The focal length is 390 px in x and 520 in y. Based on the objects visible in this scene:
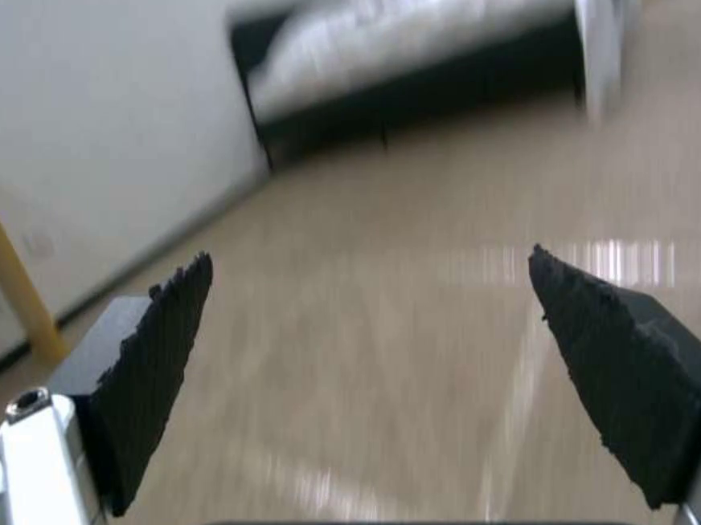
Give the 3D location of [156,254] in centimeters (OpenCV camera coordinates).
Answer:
(-105.2, -3.2, 209.1)

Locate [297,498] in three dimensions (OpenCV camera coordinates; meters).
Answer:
(-0.090, 0.299, 0.653)

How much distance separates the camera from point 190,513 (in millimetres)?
708

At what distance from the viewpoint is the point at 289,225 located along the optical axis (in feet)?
5.76

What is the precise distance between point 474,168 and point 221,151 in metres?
1.59

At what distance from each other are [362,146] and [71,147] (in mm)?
1479

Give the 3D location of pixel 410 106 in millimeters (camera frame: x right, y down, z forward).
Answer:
(302, -595, 1994)

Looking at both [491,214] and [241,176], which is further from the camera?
[241,176]

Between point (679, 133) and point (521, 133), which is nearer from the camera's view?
point (679, 133)

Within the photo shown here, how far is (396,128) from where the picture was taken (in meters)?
2.09

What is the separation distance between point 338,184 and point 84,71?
4.206 feet

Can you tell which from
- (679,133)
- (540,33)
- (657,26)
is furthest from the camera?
(657,26)

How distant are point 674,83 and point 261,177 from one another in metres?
2.12

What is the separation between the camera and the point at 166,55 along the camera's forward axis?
7.030 feet

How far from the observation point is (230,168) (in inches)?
95.96

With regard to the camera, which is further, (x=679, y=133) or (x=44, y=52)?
(x=44, y=52)

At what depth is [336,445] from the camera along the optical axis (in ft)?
2.33

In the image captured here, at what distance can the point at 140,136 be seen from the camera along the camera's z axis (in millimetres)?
2032

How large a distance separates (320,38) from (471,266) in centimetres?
155.6

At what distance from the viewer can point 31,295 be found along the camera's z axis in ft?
4.39

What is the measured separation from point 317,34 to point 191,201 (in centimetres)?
101.1

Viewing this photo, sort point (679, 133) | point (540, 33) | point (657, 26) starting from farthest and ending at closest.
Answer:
point (657, 26) → point (540, 33) → point (679, 133)

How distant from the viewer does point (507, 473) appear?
1.854ft
